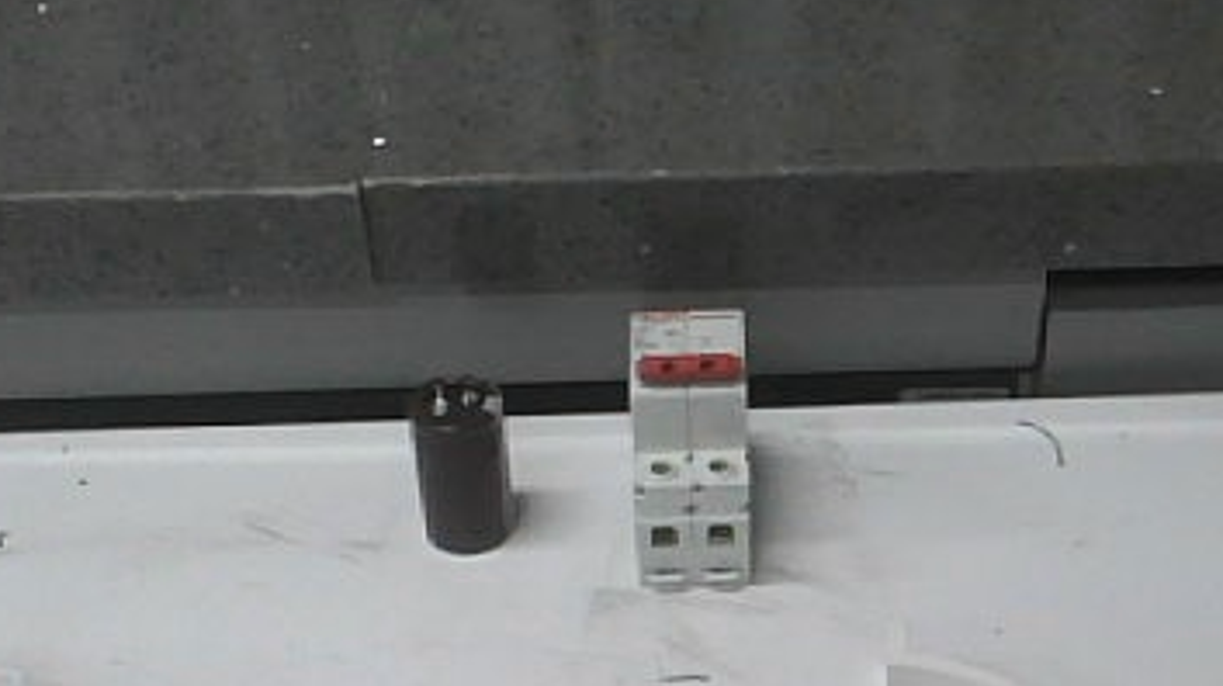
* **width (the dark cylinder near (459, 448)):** 3 cm
